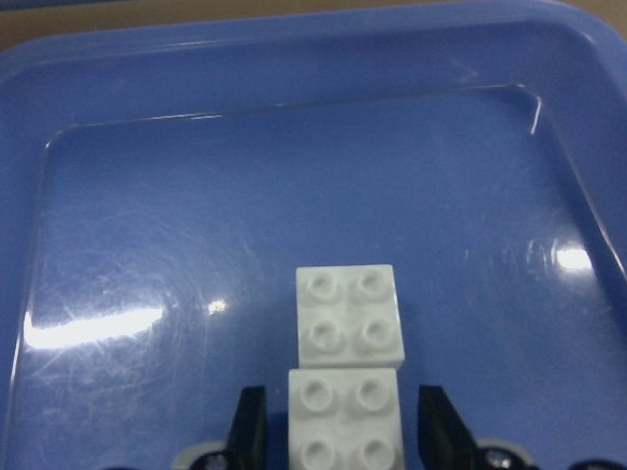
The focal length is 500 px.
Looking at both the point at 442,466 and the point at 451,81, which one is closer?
the point at 442,466

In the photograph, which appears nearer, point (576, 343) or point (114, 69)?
point (576, 343)

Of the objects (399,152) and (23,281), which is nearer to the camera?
(23,281)

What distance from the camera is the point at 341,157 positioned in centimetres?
21.1

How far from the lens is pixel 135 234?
0.19 metres

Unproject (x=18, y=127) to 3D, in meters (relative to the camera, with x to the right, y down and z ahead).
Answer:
(-0.118, -0.043, 0.198)

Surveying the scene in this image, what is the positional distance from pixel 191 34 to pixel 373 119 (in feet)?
0.28

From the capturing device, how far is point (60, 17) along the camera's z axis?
0.25m

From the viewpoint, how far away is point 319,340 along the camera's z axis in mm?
153

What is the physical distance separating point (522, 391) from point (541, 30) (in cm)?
14.8

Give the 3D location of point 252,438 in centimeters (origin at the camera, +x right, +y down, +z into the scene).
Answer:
(-1.5, 5.2, 12.7)

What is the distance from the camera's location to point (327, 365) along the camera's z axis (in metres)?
0.15

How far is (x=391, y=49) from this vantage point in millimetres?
211

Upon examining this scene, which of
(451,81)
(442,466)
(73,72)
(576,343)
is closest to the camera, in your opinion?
(442,466)

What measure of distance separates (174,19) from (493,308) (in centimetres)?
20.6

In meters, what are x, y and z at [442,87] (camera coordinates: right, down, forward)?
(0.059, -0.067, 0.228)

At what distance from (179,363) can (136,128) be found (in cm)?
10.7

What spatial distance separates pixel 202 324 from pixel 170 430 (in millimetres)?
36

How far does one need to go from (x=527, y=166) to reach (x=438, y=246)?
5.6 cm

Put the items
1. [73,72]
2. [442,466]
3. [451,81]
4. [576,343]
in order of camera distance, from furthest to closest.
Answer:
[451,81] > [73,72] > [576,343] > [442,466]

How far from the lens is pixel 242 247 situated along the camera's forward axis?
0.624ft

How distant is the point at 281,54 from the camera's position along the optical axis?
20.6 cm

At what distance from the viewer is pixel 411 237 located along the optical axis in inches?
7.61
